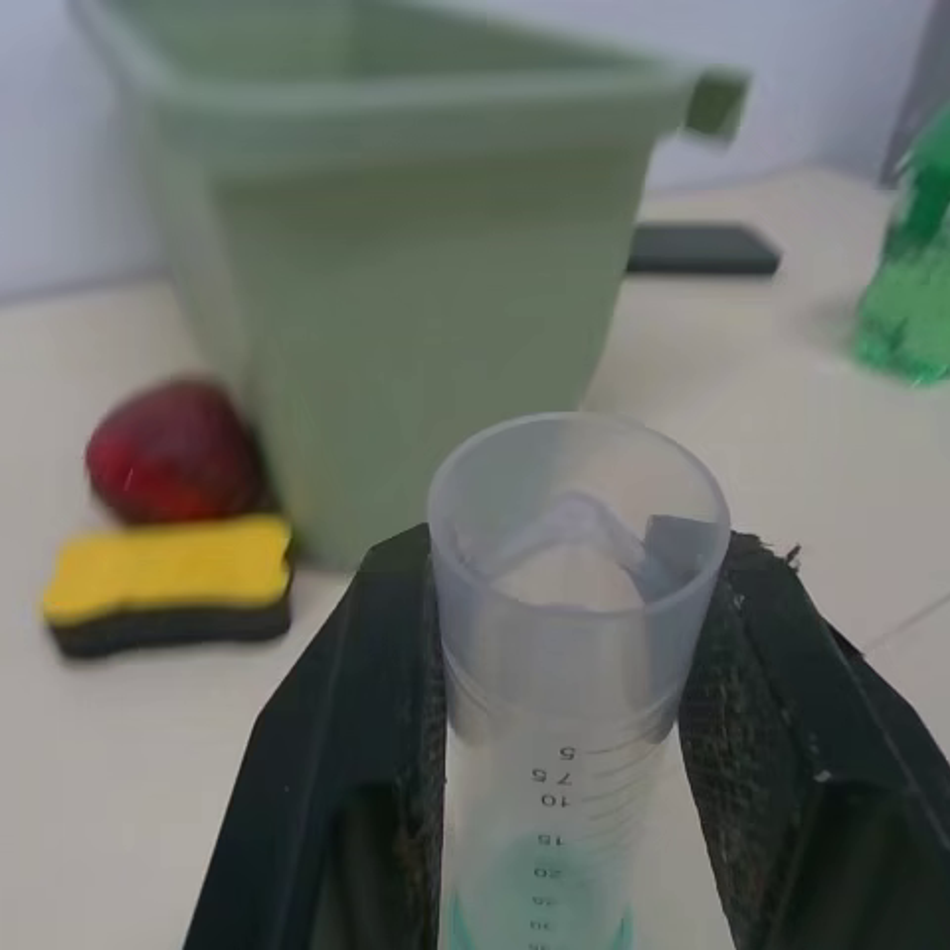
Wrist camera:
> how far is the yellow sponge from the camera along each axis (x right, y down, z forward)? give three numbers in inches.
(-3.7, 1.2, 9.1)
